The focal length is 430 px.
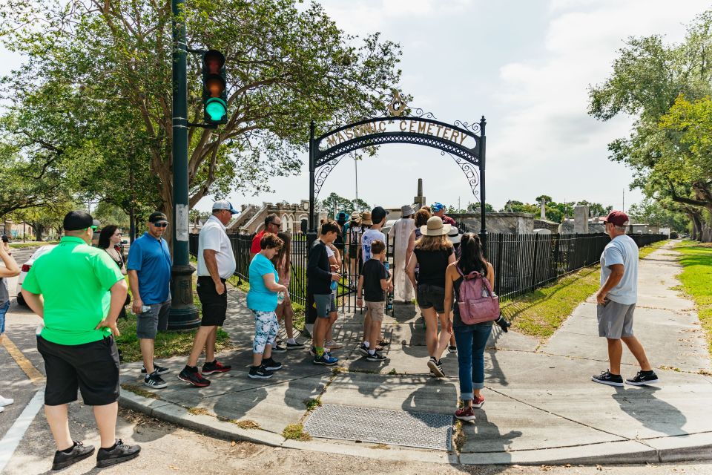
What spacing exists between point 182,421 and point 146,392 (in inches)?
33.1

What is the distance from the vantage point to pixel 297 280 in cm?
979

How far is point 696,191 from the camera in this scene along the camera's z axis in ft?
117

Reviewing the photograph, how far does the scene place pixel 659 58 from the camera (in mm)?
28922

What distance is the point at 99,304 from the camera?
324cm

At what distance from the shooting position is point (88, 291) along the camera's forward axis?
321 centimetres

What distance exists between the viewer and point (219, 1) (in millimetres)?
9023

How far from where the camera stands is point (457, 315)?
4164 mm

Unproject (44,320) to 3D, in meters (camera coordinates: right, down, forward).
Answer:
(-2.31, 0.62, 3.22)

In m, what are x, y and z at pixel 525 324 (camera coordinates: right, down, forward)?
(2.90, 1.49, 7.43)

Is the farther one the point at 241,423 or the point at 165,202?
the point at 165,202

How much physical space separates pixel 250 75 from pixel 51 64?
13.7 feet

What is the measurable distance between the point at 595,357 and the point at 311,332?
4.01 metres

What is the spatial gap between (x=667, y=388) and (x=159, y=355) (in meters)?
6.16

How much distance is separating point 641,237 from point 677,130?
56.0ft

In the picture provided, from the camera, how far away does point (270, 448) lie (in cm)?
361

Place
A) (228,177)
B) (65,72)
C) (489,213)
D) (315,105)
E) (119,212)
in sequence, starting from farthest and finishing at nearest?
(119,212)
(228,177)
(489,213)
(315,105)
(65,72)

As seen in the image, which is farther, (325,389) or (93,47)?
(93,47)

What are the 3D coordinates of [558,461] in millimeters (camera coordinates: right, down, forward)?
(1581, 1743, 3377)

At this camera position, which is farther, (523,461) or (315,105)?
(315,105)

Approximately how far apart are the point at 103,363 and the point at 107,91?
8.35 m

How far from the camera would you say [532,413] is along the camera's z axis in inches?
163

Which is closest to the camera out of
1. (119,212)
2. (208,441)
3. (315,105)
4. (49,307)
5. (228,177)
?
(49,307)
